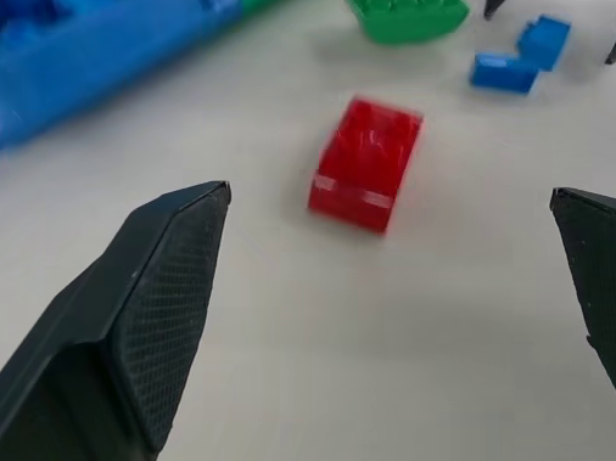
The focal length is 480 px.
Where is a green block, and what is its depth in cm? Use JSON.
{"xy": [404, 13], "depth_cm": 24.6}
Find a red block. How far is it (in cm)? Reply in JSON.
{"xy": [364, 159], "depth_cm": 18.3}
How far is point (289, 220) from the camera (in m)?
0.184
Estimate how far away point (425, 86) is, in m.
0.243
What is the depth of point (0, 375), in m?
0.054
